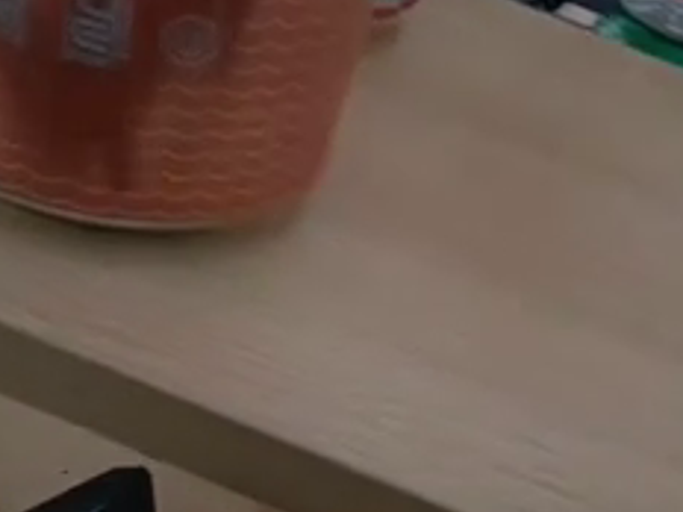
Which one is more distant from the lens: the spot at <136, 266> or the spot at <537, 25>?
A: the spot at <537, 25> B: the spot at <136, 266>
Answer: A
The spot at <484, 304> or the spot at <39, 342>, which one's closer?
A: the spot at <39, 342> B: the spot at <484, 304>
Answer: A
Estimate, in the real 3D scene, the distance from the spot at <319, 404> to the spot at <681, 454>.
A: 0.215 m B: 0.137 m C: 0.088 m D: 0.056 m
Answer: D
